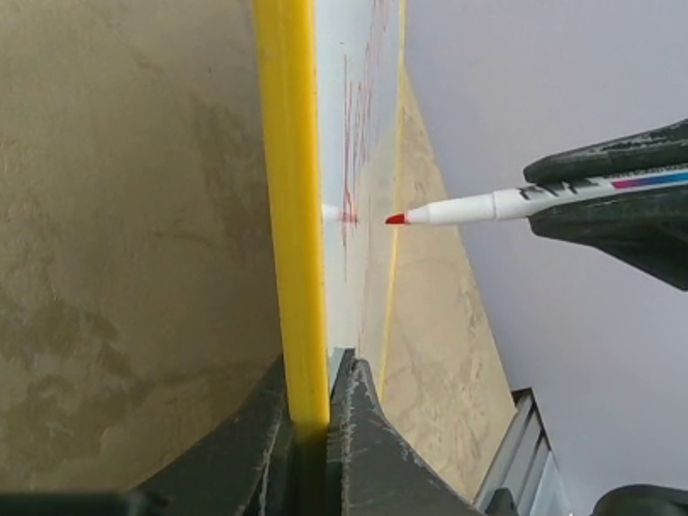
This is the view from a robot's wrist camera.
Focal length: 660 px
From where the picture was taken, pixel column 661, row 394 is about 65.5 centimetres away.
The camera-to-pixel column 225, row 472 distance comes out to 8.7 centimetres.
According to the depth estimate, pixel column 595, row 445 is 69.2 centimetres from the camera.
